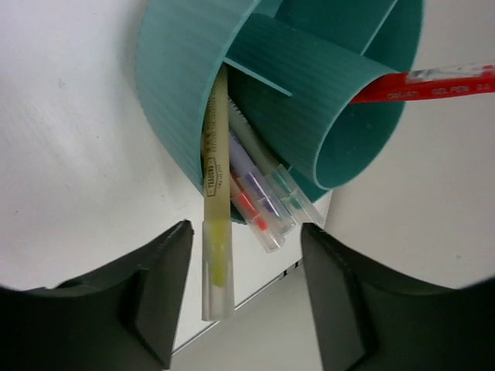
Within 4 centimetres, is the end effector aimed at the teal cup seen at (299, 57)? no
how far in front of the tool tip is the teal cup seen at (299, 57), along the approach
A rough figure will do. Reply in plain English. The fingertips would draw even with the teal cup seen at (299, 57) after a forward move of 0.05 metres.
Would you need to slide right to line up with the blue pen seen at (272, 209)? yes
